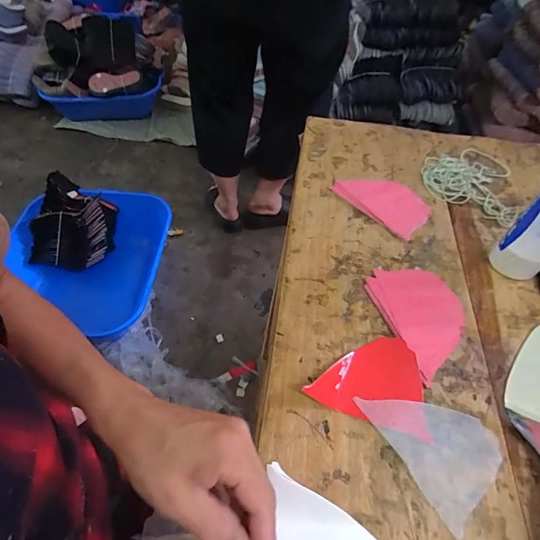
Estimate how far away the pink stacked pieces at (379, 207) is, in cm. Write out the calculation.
Endpoints: (335, 180), (412, 234)
Actual size: about 14.6 cm
Size in pixels = sqrt((412 - 335)^2 + (234 - 180)^2) = 94 px
Focal length: about 370 px
Depth = focal length * actual size / size in pixels = 370 * 14.6 / 94 = 57.5 cm
